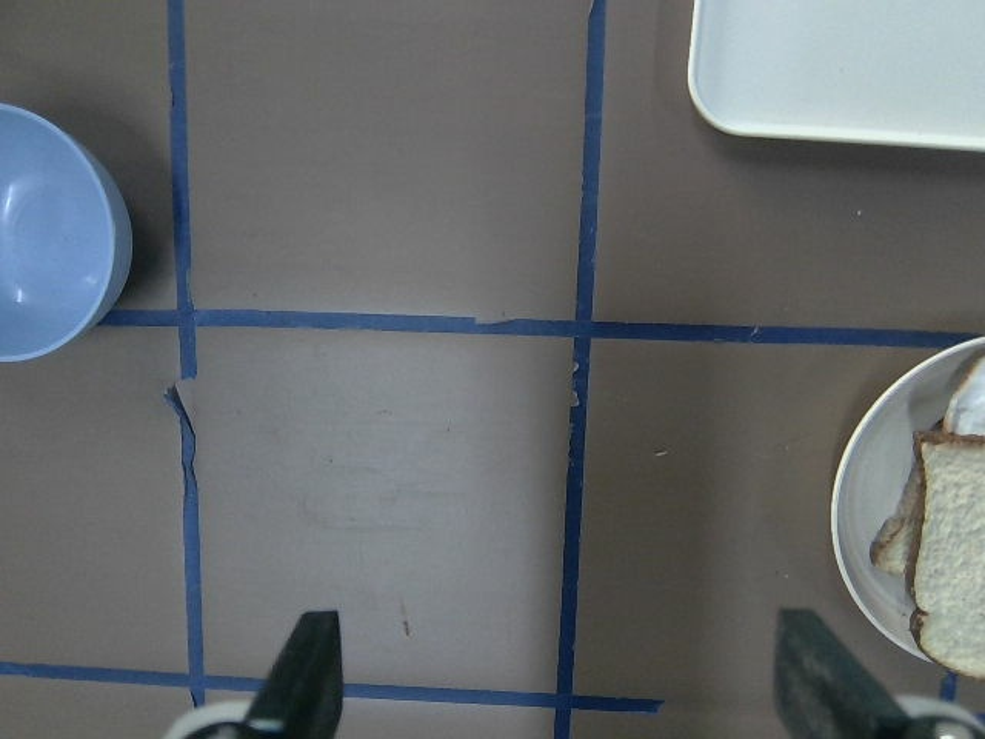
(1) Which half of the photo, right or left, would you crop off to get rid of the part of the plate at (873, 470)? Return JSON.
Solution: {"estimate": "right"}
(2) The plate at (873, 470) lands on which side, right or left, if the image is flipped side-to-side? Return JSON.
Solution: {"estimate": "left"}
